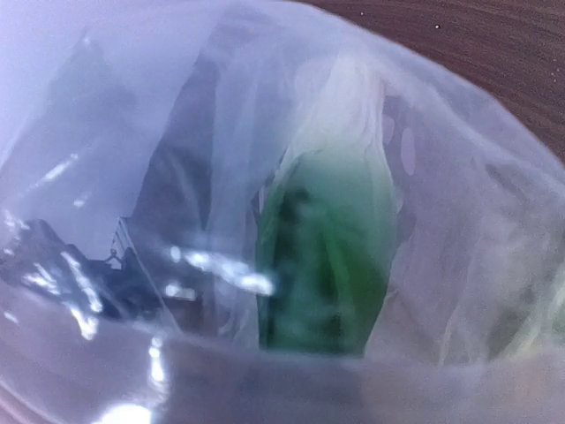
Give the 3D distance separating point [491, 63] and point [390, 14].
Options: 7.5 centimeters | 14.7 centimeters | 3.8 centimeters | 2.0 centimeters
14.7 centimeters
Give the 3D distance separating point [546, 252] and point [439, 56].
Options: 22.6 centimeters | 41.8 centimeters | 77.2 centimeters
22.6 centimeters
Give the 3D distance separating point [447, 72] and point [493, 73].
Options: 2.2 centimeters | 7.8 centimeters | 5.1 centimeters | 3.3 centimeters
5.1 centimeters
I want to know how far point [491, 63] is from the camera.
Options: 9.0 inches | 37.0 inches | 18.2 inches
9.0 inches
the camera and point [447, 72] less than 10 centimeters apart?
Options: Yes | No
No
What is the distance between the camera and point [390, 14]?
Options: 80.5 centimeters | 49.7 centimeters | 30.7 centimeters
30.7 centimeters
